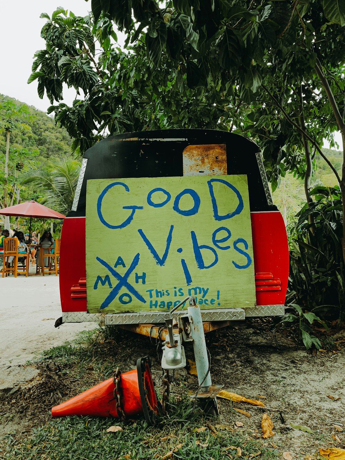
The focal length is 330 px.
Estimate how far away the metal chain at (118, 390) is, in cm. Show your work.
Endpoints: (116, 368), (122, 420)
Actual span: about 37.0 cm
Span in the image = sqrt((122 - 116)^2 + (420 - 368)^2) = 52 px
Distance from the camera = focal length * actual span / span in the image = 330 * 37.0 / 52 = 234.8 cm
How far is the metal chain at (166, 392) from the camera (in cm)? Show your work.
Endpoints: (166, 369), (165, 415)
Actual span: about 32.5 cm
Span in the image = sqrt((166 - 165)^2 + (415 - 369)^2) = 46 px
Distance from the camera = focal length * actual span / span in the image = 330 * 32.5 / 46 = 233.2 cm
